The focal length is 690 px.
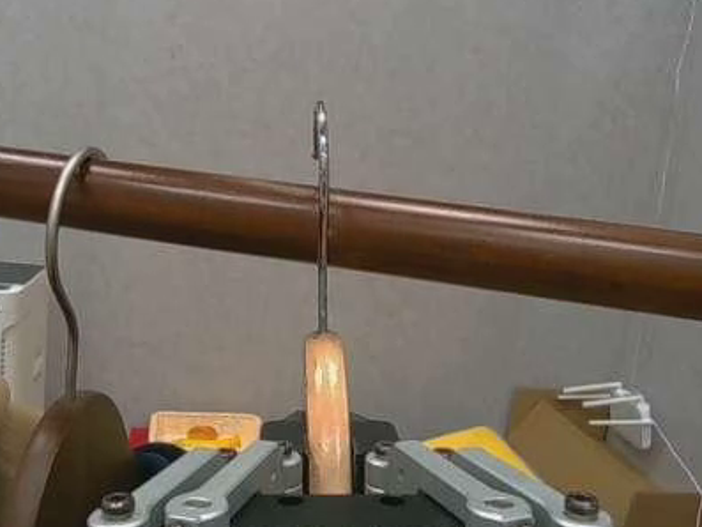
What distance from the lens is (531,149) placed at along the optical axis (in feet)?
6.349

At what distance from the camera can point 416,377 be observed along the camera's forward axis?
6.574ft

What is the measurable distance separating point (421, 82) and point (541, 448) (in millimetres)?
1045

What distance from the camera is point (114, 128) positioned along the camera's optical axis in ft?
5.617

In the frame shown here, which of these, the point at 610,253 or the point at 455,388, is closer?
the point at 610,253

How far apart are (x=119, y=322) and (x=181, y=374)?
0.220 metres

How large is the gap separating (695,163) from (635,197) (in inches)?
7.07

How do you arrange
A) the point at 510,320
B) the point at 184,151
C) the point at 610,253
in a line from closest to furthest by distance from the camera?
the point at 610,253
the point at 184,151
the point at 510,320

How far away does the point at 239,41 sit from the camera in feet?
5.684

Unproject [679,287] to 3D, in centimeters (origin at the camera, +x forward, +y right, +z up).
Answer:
(19.6, 8.9, -0.7)

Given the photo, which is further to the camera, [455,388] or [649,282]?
[455,388]

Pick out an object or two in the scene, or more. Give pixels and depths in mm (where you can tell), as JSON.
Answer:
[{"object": "metal hook", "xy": [320, 209], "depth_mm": 206}, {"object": "wooden hanger", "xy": [331, 416]}, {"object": "bar", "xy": [476, 239], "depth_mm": 201}]

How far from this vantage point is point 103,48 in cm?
167.2

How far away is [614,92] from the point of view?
1.948 m

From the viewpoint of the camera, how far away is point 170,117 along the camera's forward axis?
1.735 meters

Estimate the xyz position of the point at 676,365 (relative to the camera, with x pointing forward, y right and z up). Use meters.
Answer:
(1.852, 0.834, -0.263)

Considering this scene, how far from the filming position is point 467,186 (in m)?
1.921

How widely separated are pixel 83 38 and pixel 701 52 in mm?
1591
